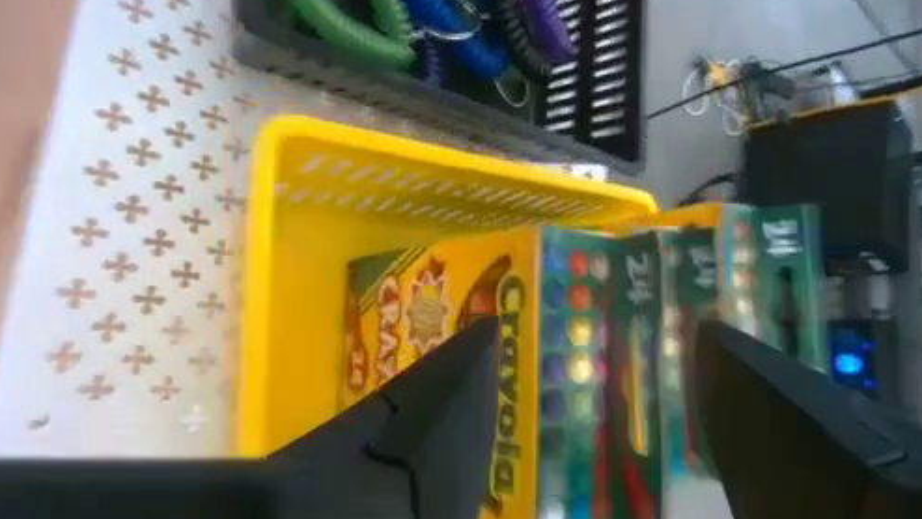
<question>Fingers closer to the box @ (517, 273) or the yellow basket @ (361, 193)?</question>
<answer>box</answer>
